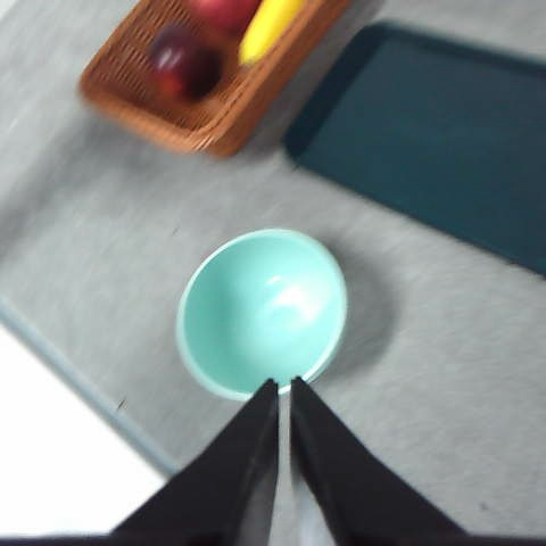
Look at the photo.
How far sideways must you move the gripper to be aligned with the basket at (216, 124)? Answer in a sentence.

The lateral move that lines the hand up with the basket at (216, 124) is 0.05m left.

How far ahead of the fingertips is the green bowl at (262, 315), measured along the gripper's pointing direction? Answer in a sentence.

In the pointing direction, the distance still to close between the jaws and the green bowl at (262, 315) is 0.26m.

Compute the distance along the gripper's forward axis from the finger tips to the basket at (216, 124). Answer in a sentence.

The gripper's remaining advance to be level with the basket at (216, 124) is 0.33m.

which way in the cam pic up or down so the jaws face the basket at (216, 124)
Answer in a sentence.

Seen from the hand camera, aiming at the basket at (216, 124) calls for a shift up.

Compared with the jaws, is the green bowl at (262, 315) on the left or the right? Answer in a sentence.

To line up with the green bowl at (262, 315), the gripper must shift left.

